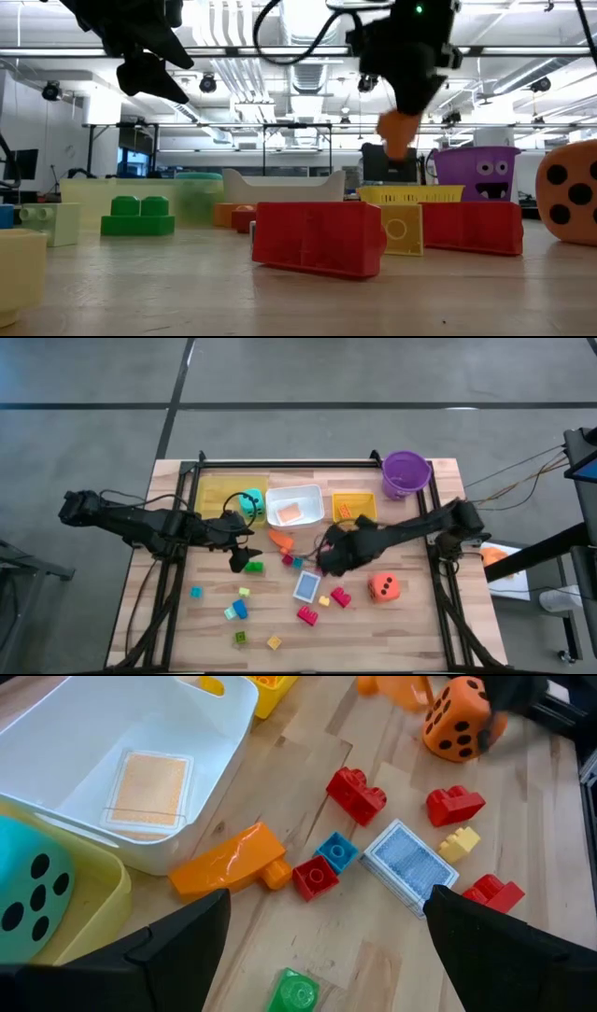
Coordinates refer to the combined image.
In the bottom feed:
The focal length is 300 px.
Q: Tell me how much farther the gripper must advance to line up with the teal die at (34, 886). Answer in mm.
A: It's 75 mm.
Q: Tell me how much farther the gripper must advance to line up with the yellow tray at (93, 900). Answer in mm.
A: It's 116 mm.
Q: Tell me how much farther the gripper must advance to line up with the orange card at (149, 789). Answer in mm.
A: It's 180 mm.
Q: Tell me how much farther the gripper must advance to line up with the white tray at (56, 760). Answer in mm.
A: It's 165 mm.
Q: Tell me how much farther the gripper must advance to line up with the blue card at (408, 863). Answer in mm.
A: It's 194 mm.
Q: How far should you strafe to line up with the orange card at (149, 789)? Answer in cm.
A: My estimate is 15.0 cm left.
